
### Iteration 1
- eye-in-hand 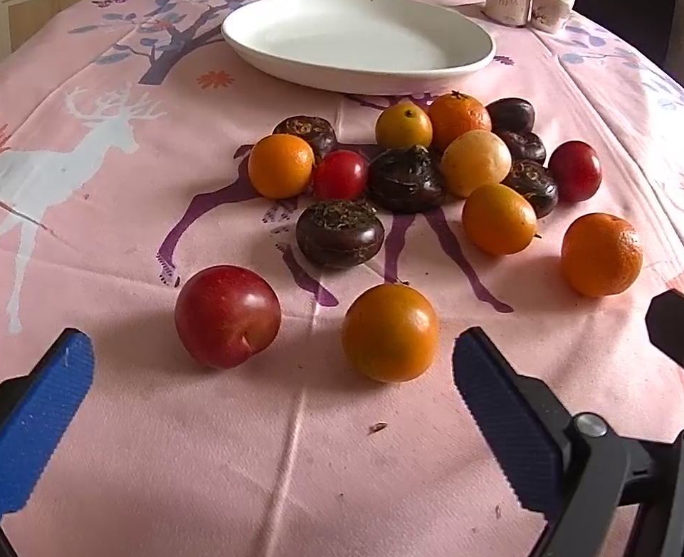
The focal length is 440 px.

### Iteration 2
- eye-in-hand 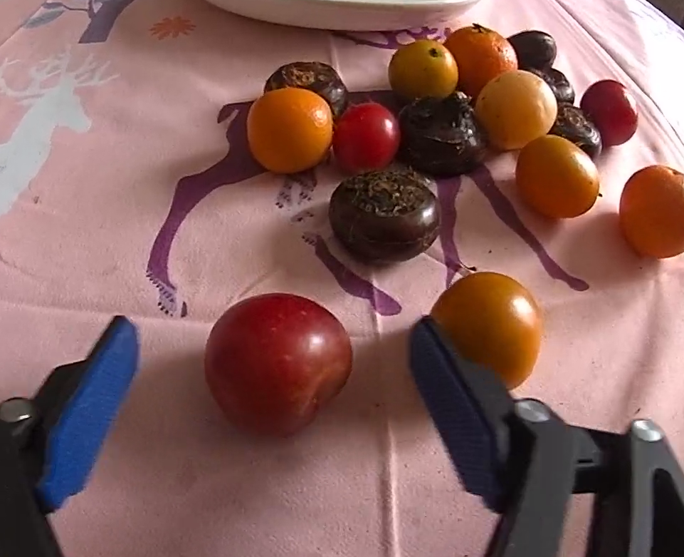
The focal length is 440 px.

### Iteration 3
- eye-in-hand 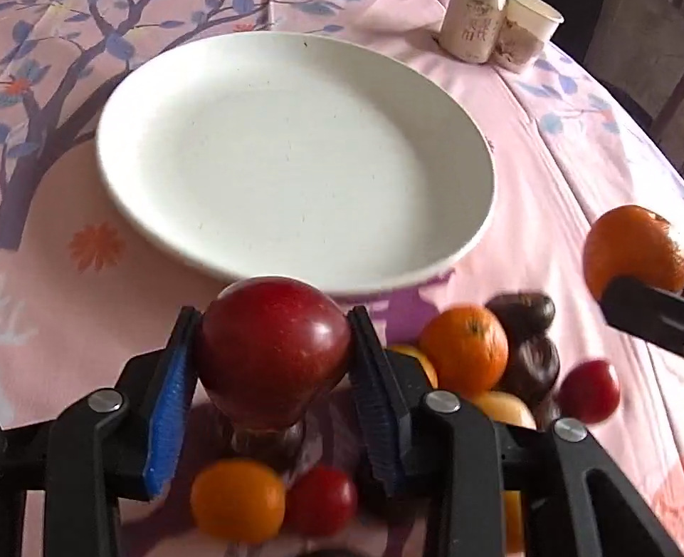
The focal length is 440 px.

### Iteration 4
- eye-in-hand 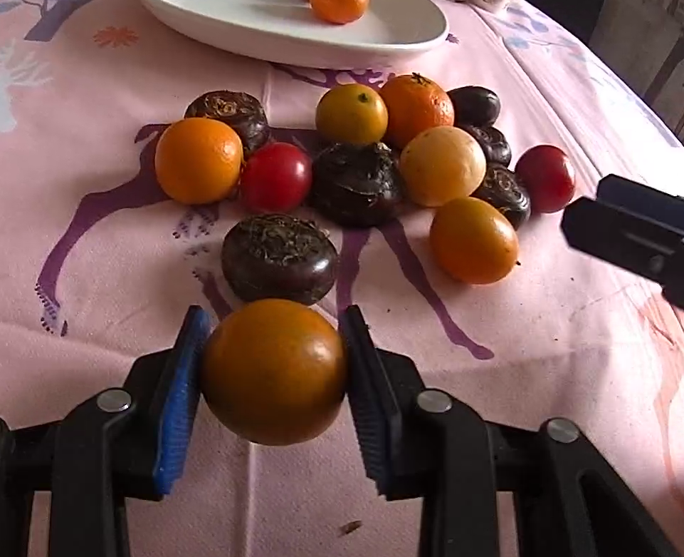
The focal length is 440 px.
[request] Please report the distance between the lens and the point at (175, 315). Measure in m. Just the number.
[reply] 0.147
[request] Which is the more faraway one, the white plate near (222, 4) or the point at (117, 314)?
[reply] white plate near (222, 4)
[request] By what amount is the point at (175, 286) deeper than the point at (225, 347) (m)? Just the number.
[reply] 0.053
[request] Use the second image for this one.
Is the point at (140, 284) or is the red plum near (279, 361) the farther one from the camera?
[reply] point at (140, 284)
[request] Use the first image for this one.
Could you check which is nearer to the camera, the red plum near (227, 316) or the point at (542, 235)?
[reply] red plum near (227, 316)
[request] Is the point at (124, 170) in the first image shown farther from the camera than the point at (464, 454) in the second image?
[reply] yes
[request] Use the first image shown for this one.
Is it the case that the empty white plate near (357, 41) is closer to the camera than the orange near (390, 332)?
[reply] no
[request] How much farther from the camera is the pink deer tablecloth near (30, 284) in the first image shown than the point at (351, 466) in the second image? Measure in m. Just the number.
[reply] 0.061
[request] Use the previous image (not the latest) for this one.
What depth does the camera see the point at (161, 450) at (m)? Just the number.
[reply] 0.074
